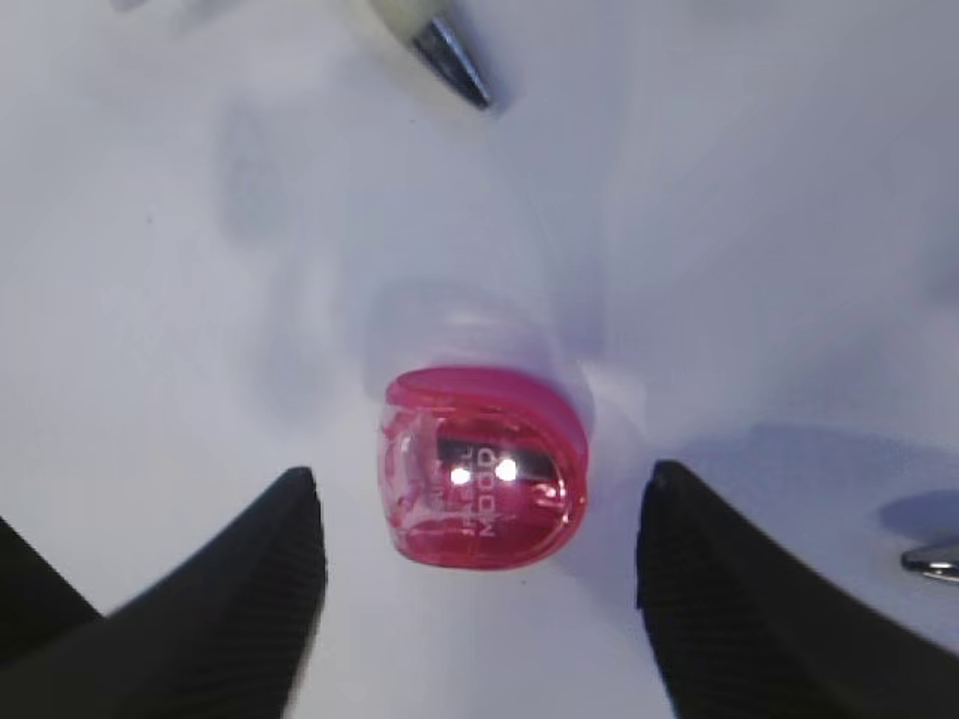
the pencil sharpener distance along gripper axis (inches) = 0.5
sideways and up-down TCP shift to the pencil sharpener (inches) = 0.1 to the right / 0.4 down
